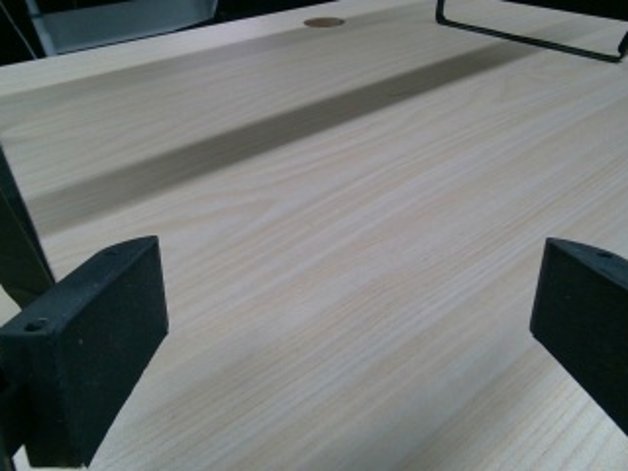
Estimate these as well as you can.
By how much does the camera's distance to the spot at x=593, y=183 exceed its distance to the spot at x=464, y=440 (metres)? About 0.089 m
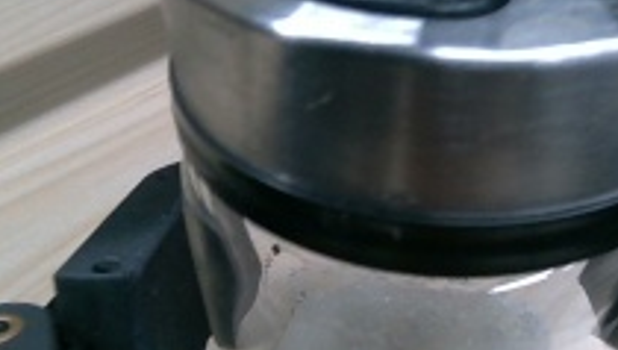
By how much does the camera's distance to the spot at x=136, y=25 exceed its distance to the spot at x=107, y=175 (metres)? About 0.065 m
